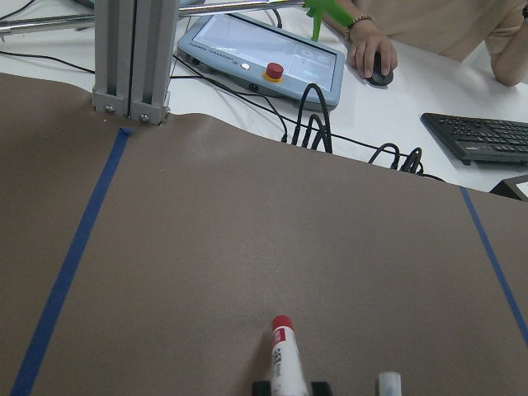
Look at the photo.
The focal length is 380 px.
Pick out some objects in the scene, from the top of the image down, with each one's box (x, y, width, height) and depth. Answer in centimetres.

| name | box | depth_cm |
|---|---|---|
| aluminum profile post | [92, 0, 43, 116] | 30.8 |
| aluminum profile post | [130, 0, 49, 125] | 31.0 |
| black keyboard | [421, 113, 107, 52] | 74.7 |
| white cylindrical object | [271, 315, 38, 81] | 18.1 |

